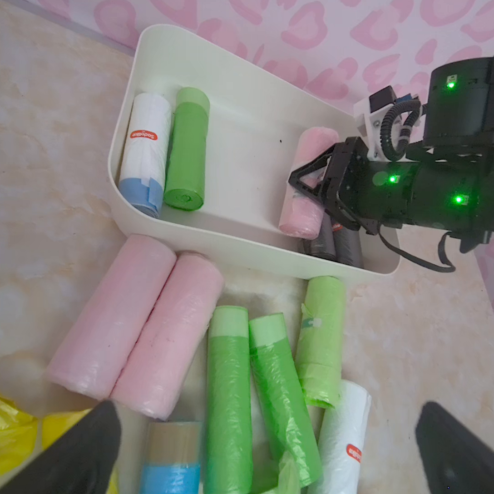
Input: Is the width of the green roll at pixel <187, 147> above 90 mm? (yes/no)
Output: no
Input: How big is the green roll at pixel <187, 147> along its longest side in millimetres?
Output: about 149 mm
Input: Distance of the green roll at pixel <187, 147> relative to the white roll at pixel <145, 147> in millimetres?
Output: about 47 mm
